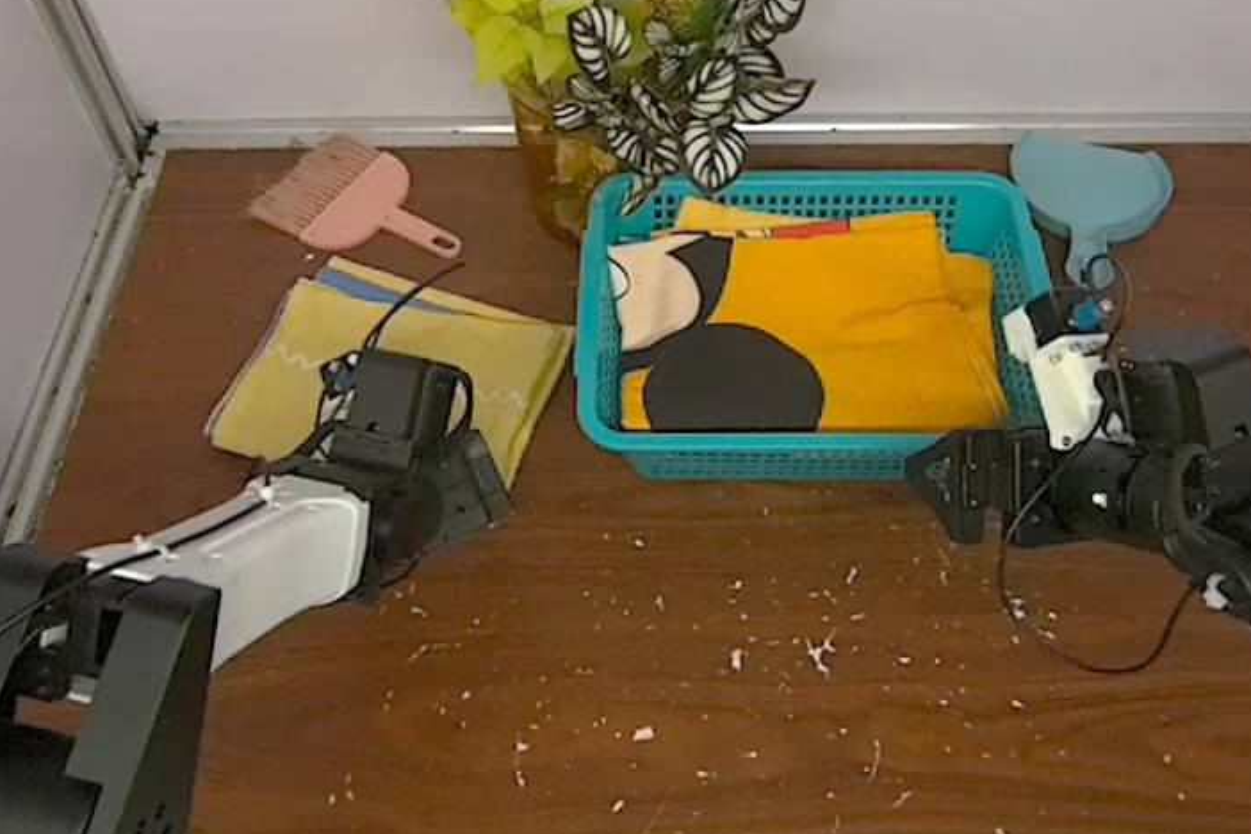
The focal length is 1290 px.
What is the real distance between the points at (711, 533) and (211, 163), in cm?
60.6
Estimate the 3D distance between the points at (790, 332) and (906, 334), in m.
0.09
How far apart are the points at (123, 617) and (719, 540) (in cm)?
52.9
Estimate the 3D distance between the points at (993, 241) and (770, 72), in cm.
24.0
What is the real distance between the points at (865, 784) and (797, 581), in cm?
14.7
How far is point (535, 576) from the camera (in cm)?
95.3
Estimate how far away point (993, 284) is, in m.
1.04
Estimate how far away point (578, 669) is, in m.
0.90
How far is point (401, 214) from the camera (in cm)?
117.7
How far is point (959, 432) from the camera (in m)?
0.74
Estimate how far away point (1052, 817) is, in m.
0.84
